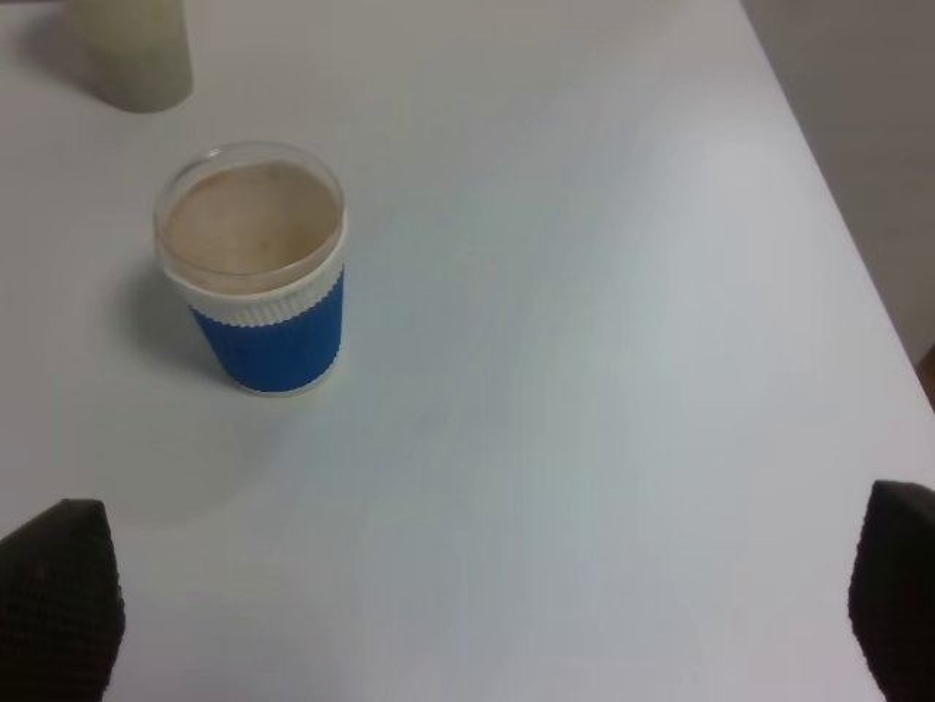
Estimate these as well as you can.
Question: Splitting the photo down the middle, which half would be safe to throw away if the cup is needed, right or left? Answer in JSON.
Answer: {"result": "right"}

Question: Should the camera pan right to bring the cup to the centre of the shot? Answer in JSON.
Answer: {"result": "no"}

